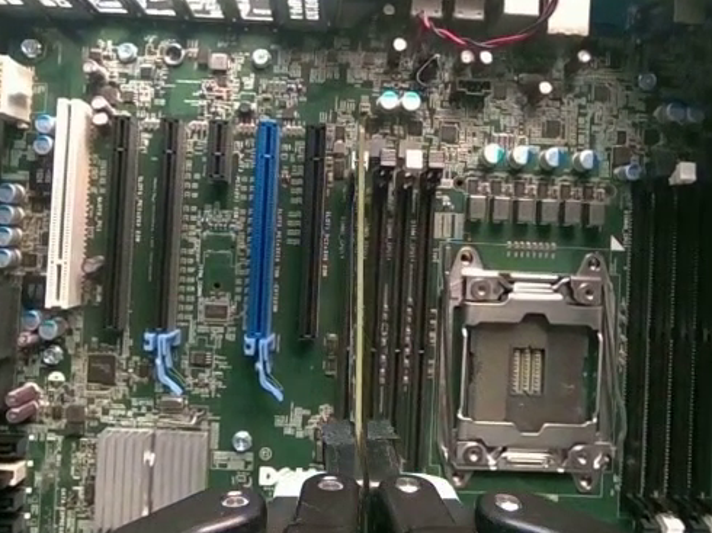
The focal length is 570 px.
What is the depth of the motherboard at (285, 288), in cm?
24.6
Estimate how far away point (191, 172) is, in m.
0.249
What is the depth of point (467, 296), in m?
0.244
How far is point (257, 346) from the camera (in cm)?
23.7
